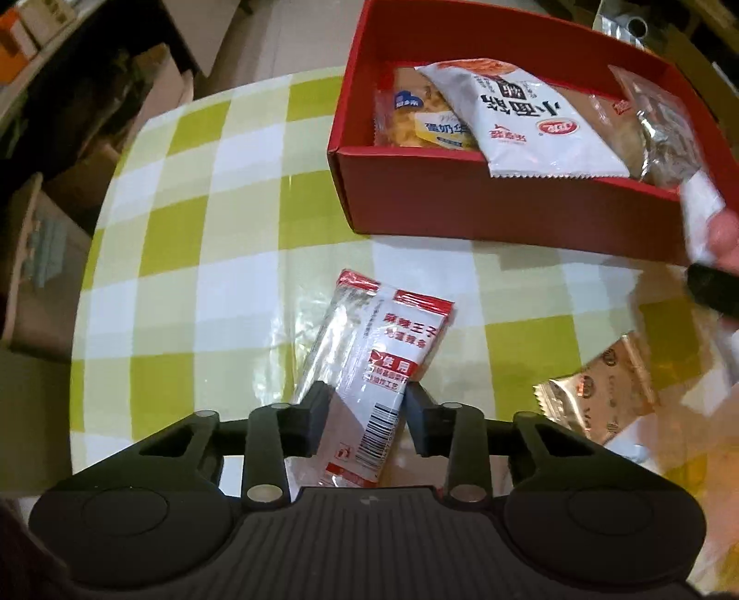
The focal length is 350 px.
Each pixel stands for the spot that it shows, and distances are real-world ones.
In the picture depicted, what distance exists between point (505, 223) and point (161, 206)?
0.773 ft

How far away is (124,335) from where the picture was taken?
192mm

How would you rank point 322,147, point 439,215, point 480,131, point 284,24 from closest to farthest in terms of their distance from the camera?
point 480,131
point 439,215
point 322,147
point 284,24

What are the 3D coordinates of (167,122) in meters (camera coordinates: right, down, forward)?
(-0.191, -0.180, 0.250)

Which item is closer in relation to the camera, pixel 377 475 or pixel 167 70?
pixel 377 475

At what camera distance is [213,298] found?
0.632 feet

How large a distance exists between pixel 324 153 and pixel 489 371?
17.2 centimetres

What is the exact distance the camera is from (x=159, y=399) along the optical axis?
0.179 m

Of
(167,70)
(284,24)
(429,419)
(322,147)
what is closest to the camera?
(429,419)

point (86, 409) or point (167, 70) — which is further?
point (167, 70)

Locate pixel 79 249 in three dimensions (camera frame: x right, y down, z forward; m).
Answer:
(-0.352, -0.076, 0.304)

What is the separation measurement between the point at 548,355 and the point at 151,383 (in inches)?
9.23

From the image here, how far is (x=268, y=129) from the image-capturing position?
22.7 cm

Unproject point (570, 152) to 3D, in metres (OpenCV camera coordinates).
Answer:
(0.088, -0.069, 0.119)

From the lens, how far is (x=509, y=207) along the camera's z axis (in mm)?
151

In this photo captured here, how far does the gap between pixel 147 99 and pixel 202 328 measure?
0.424 metres

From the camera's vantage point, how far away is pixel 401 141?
175 mm

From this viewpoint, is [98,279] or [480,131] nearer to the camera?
[480,131]

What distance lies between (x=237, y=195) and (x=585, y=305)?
0.231 metres

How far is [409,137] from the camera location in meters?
0.173

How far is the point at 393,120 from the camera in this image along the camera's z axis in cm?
18.2

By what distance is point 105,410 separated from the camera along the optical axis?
0.180 m

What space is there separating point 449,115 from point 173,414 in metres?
0.240
